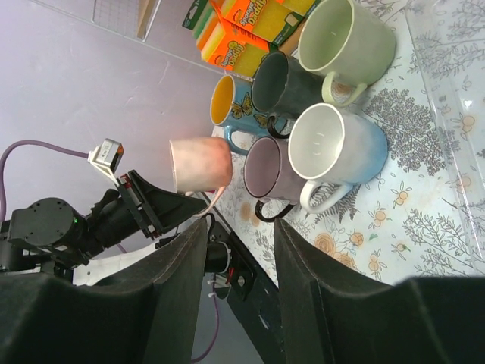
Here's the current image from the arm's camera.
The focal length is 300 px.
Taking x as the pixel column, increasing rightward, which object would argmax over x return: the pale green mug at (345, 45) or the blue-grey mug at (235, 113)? the pale green mug
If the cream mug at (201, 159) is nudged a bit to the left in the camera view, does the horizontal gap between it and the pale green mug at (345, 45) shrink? no
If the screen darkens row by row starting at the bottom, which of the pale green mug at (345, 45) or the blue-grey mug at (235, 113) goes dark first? the blue-grey mug
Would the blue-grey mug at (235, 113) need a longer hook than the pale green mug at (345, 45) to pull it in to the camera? yes
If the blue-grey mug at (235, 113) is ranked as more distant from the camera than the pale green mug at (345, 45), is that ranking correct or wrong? correct
